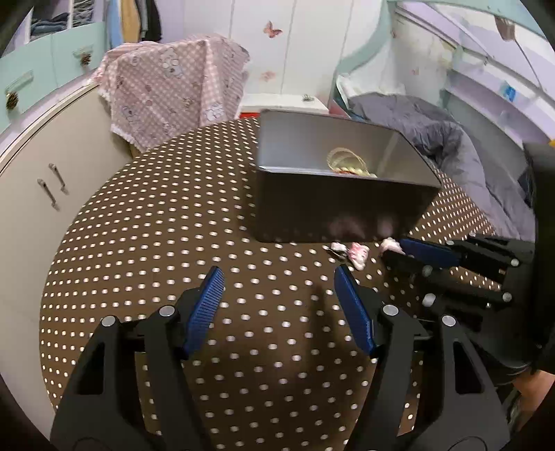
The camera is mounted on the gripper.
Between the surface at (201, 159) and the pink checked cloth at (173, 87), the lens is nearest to the surface at (201, 159).
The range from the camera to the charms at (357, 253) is 15.2 cm.
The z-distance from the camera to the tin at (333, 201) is 12.9 cm.
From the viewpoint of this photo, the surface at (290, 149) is 20.0 cm away.
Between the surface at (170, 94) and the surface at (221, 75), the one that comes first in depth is the surface at (170, 94).
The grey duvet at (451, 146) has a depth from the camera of 71.1 cm.
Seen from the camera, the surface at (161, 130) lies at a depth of 74.1 cm.
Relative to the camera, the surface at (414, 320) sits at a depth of 6.3 cm.
